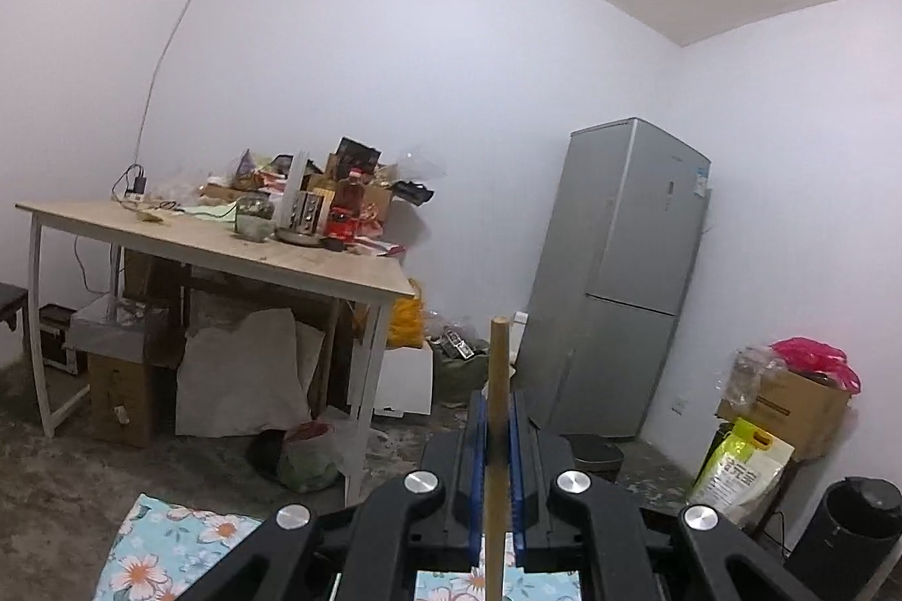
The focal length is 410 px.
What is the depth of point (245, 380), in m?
1.228
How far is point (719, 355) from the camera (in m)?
1.901
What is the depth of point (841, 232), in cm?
133.2
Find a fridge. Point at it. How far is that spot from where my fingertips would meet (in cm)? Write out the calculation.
Where the fingertips would meet: pixel (497, 410), depth ~ 13.1 cm
Fridge: pixel (630, 202), depth ~ 185.1 cm
Forward = object depth - fingertip depth = 185.1 - 13.1 = 172.0 cm
Right of the fingertips ~ 63.4 cm
Down from the fingertips ~ -51.9 cm
Straight-line distance = sqrt(forward**2 + right**2 + down**2) = sqrt(172.0**2 + 63.4**2 + (-51.9)**2) = 190.5 cm
